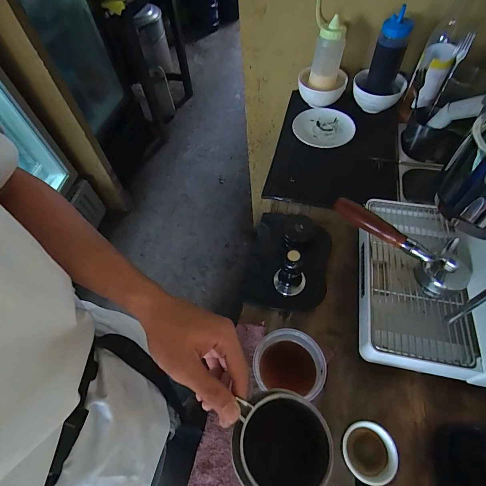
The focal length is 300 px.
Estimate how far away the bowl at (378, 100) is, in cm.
82.5
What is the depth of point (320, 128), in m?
0.780
